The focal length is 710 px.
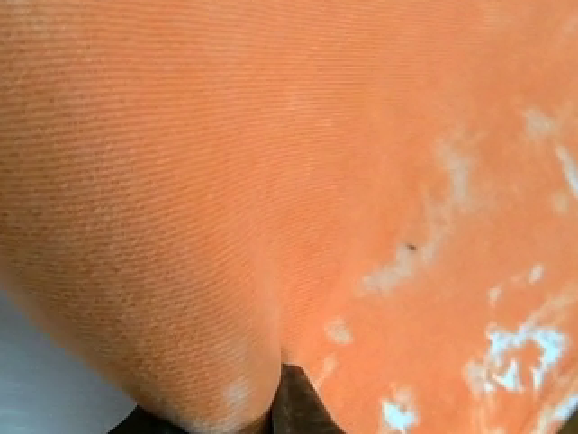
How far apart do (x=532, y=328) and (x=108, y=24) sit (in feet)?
0.497

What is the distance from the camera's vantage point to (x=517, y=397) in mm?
200

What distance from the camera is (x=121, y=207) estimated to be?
101 mm

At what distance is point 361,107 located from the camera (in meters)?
0.155

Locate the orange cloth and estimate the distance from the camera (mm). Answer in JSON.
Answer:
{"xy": [285, 128], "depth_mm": 134}

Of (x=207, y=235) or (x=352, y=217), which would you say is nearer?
(x=207, y=235)

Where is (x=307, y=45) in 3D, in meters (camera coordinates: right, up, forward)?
(0.003, 0.033, 0.140)

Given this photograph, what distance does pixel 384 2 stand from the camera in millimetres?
159

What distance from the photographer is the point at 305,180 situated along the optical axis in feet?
0.461

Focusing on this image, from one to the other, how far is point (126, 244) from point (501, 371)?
0.132 metres

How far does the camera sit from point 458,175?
0.183m

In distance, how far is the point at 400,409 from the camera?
0.562ft

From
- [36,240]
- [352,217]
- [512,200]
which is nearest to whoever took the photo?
[36,240]

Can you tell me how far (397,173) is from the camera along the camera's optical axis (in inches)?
6.60

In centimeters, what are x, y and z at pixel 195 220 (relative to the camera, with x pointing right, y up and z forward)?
(-1.4, -0.1, 10.8)

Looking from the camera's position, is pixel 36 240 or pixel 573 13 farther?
pixel 573 13

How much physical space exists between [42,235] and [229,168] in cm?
3.2

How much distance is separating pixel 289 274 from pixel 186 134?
1.58 inches
